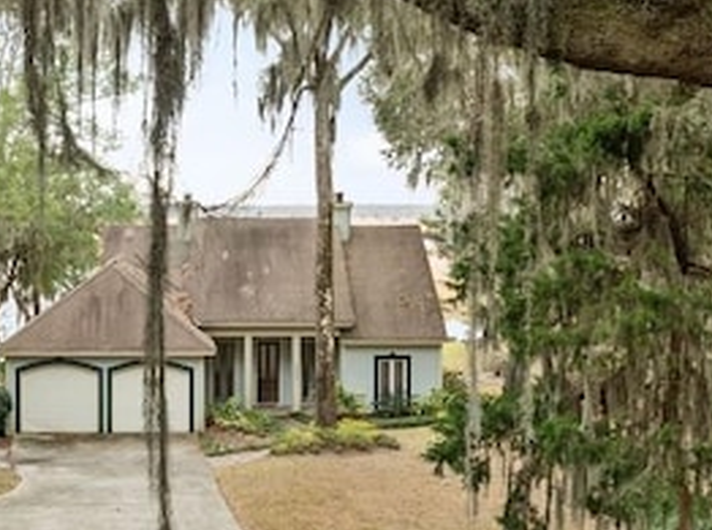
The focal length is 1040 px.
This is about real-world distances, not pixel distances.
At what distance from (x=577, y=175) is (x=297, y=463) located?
11.2m

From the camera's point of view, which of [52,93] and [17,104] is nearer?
[52,93]

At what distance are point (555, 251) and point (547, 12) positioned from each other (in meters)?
3.39

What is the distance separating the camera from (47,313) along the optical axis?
67.8ft

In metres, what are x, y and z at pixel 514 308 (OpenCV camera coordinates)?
(1.10, 0.31, 7.56)

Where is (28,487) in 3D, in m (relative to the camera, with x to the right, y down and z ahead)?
(-5.08, 3.46, 15.55)

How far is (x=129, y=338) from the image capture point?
811 inches

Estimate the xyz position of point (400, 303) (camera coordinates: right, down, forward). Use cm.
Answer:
(95, 87, 2378)

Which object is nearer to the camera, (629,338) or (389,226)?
(629,338)

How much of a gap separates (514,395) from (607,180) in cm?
166

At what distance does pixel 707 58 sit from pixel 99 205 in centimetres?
2948

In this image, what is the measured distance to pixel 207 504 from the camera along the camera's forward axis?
1478 cm

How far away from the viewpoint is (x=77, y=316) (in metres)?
20.7

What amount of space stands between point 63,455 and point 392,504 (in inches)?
264

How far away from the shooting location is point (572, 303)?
24.5 ft

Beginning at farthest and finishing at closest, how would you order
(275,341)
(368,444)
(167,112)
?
(275,341) → (368,444) → (167,112)

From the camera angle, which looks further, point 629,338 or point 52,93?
point 629,338

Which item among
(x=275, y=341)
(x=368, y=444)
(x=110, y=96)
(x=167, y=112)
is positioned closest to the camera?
(x=167, y=112)

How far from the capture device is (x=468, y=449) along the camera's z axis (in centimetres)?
771

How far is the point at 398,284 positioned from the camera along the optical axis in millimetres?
24186

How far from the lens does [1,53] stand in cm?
655

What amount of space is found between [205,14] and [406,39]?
1.36 metres

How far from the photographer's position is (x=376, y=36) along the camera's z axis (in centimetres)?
576
